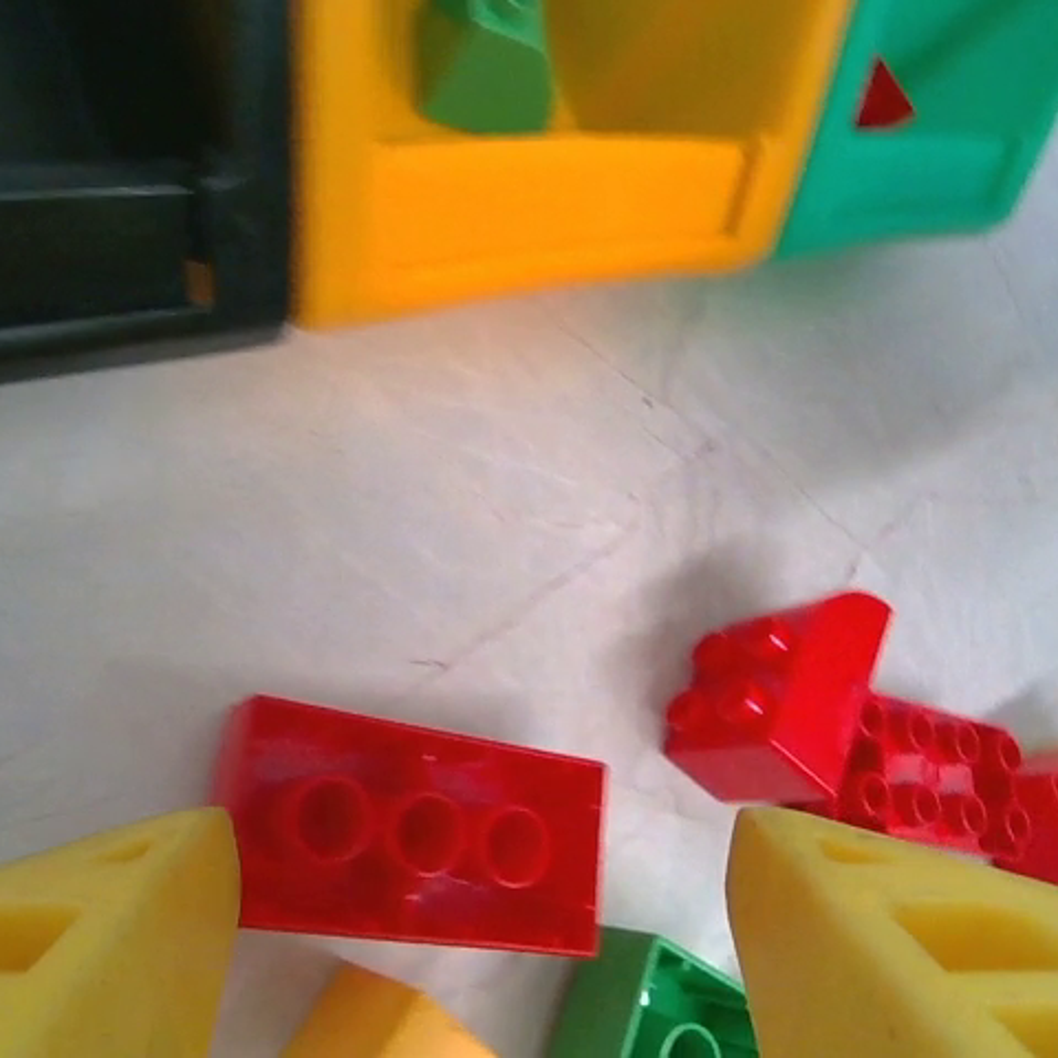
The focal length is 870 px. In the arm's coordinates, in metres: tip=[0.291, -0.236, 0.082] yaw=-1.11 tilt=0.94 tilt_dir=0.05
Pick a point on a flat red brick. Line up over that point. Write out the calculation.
Flat red brick: pixel (413, 849)
Where the gripper would land: (344, 866)
Gap right in the image ≈ 0.011 m
Gap up in the image ≈ 0.002 m
Image right, in the arm's axes = (cos(yaw), sin(yaw)) = (cos(-1.11), sin(-1.11)) = (0.445, -0.896)
Image up, in the arm's axes = (-sin(yaw), cos(yaw)) = (0.896, 0.445)
Move = gap right × image right + gap up × image up = 0.011 × (0.445, -0.896) + 0.002 × (0.896, 0.445) = (0.007, -0.009) m
Target = tip + move = (0.291, -0.236) + (0.007, -0.009) = (0.298, -0.245) m
Length of the move = √(0.007² + (-0.009)²) = 0.011 m
Lined up to begin with (within 0.02 m)? 0.011 < 0.02, so yes
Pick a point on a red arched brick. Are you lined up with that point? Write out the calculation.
Red arched brick: pixel (776, 704)
Where the gripper would land: (344, 866)
Gap right in the image ≈ 0.082 m
Gap up in the image ≈ 0.028 m
Image right, in the arm's axes = (cos(yaw), sin(yaw)) = (cos(-1.11), sin(-1.11)) = (0.445, -0.896)
Image up, in the arm's axes = (-sin(yaw), cos(yaw)) = (0.896, 0.445)
Move = gap right × image right + gap up × image up = 0.082 × (0.445, -0.896) + 0.028 × (0.896, 0.445) = (0.062, -0.061) m
Target = tip + move = (0.291, -0.236) + (0.062, -0.061) = (0.353, -0.297) m
Length of the move = √(0.062² + (-0.061)²) = 0.087 m
Lined up (within 0.02 m)? 0.087 ≥ 0.02, so no
